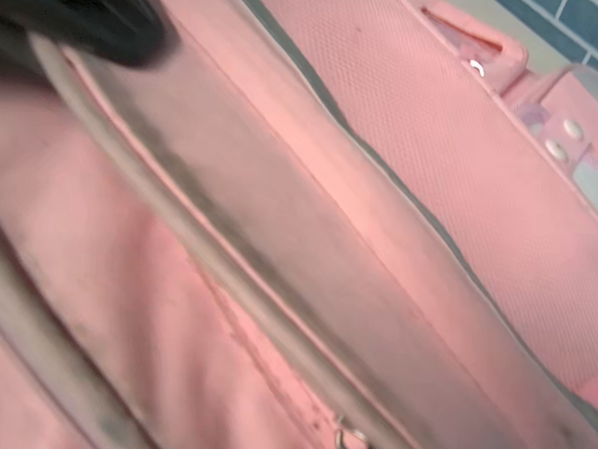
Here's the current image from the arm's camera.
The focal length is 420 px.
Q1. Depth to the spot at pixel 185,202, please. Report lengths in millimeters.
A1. 86

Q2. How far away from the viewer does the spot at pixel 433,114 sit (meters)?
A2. 0.165

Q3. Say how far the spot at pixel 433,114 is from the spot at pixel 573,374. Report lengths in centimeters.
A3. 10.3

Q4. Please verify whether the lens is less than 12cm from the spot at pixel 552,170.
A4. No.

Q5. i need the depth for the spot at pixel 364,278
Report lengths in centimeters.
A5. 10.0

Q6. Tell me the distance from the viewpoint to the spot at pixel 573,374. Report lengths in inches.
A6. 5.0

